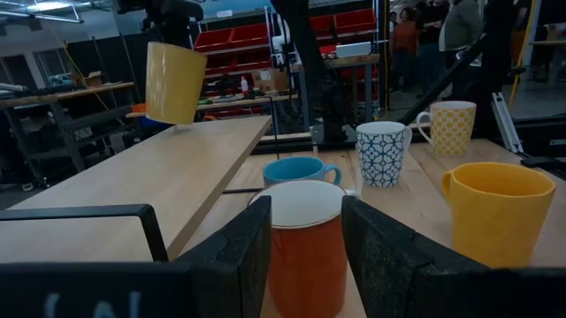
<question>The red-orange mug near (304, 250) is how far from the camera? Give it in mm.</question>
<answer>230 millimetres.</answer>
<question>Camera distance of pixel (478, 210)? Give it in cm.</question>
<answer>28.6 centimetres.</answer>
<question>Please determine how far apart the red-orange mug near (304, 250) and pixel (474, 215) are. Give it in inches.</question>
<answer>7.5 inches.</answer>
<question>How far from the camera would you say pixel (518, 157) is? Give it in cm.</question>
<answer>57.0 centimetres.</answer>
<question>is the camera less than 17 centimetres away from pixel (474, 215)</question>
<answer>No.</answer>
